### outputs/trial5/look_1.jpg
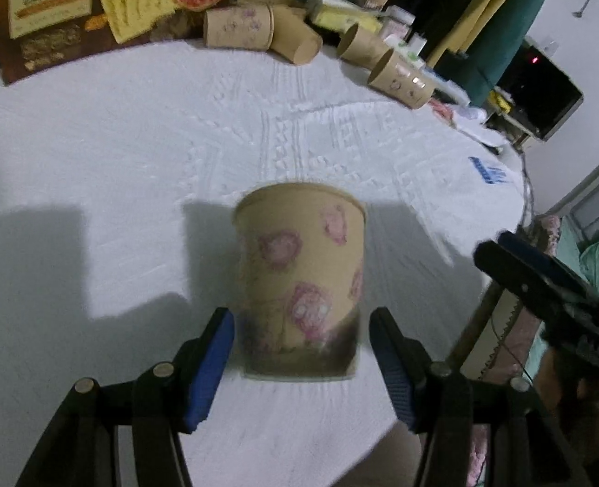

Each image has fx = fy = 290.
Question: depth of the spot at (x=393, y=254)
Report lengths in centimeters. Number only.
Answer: 22.4

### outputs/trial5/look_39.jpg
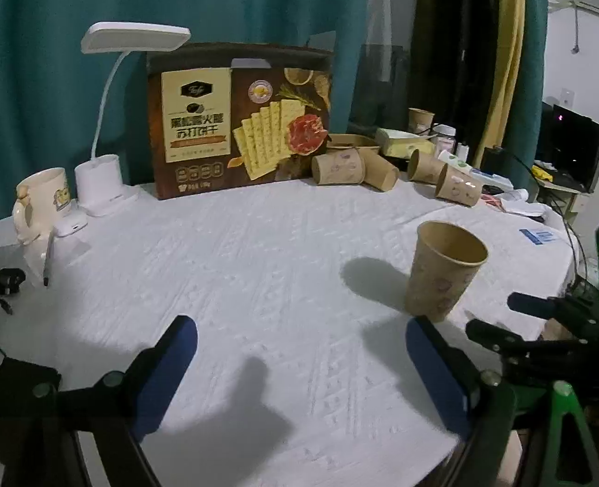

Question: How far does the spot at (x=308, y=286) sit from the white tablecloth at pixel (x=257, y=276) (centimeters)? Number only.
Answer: 5.6

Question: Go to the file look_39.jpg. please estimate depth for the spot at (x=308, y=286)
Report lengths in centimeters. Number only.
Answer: 30.4

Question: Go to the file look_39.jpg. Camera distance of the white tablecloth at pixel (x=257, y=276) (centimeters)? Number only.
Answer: 31.0

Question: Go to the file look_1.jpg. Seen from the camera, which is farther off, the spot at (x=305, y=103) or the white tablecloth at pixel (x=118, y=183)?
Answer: spot at (x=305, y=103)

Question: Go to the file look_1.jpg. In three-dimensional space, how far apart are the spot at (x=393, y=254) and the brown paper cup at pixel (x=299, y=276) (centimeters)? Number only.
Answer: 13.2

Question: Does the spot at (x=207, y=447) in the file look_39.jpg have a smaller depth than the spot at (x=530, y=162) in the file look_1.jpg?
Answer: yes

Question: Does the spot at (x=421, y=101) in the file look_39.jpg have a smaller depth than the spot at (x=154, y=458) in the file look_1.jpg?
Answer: no

